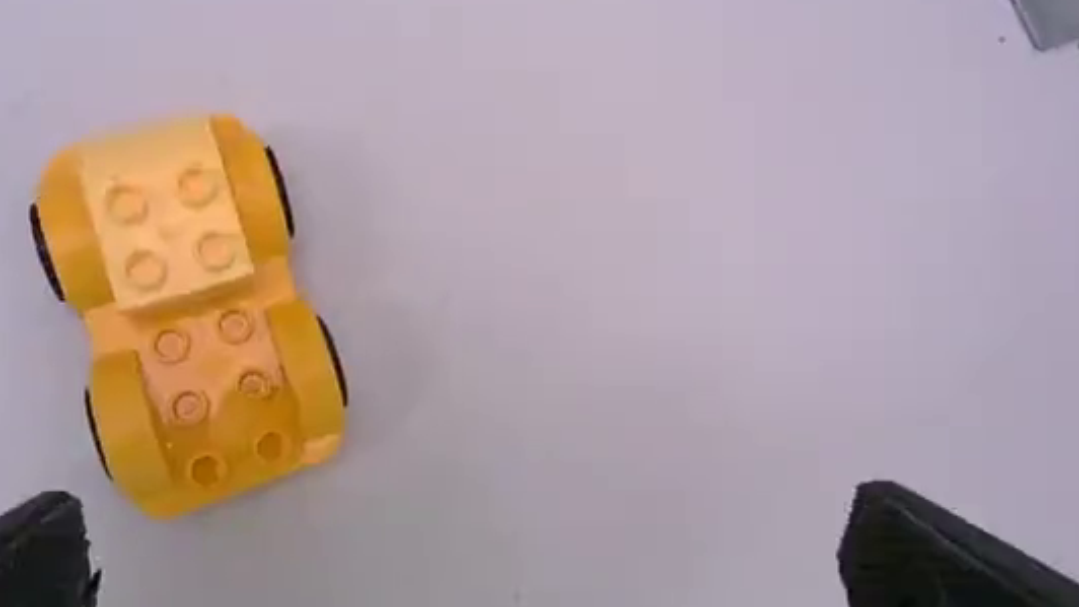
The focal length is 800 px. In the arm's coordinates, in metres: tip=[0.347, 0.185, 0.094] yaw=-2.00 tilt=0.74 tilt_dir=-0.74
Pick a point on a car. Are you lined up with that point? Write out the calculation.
Car: at (163, 226)
Going straight down, the gripper lands at: (345, 481)
Offset right in the image ≈ -0.048 m
Offset up in the image ≈ 0.059 m
Image right, in the arm's axes = (cos(yaw), sin(yaw)) = (cos(-2.00), sin(-2.00)) = (-0.416, -0.909)
Image up, in the arm's axes = (-sin(yaw), cos(yaw)) = (0.909, -0.416)
Move = offset right · image right + offset up · image up = -0.048 · (-0.416, -0.909) + 0.059 · (0.909, -0.416) = (0.074, 0.019) m
New position = tip + move = (0.347, 0.185) + (0.074, 0.019) = (0.421, 0.204) m
Length of the move = √(0.074² + 0.019²) = 0.076 m
Lined up (within 0.02 m)? 0.076 ≥ 0.02, so no
